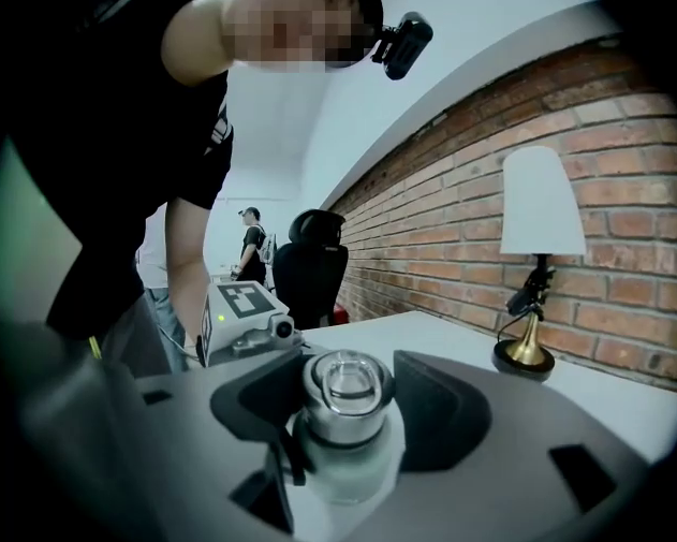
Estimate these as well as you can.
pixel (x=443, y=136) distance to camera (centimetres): 39.8
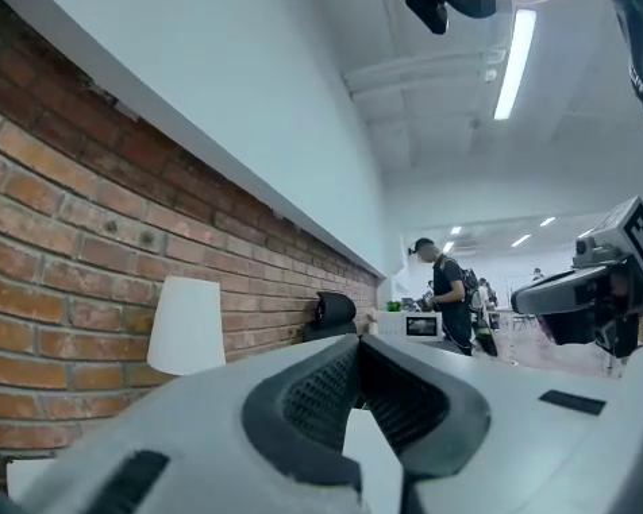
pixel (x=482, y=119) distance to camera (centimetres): 167.1
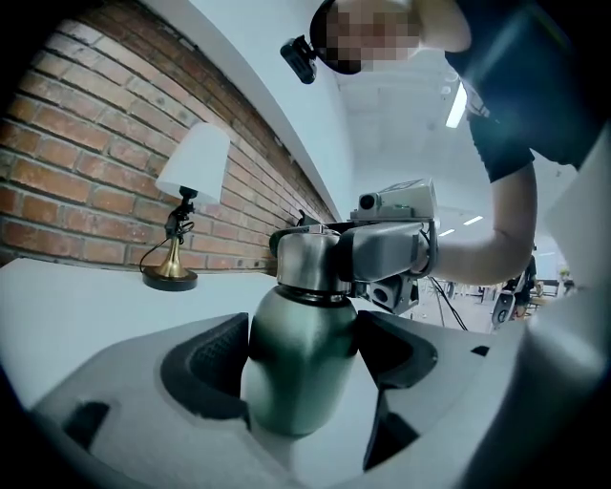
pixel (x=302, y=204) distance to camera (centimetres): 109.0
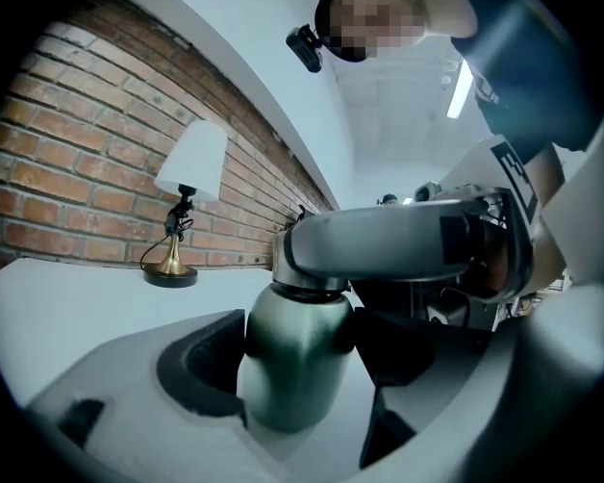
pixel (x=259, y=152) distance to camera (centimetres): 60.7
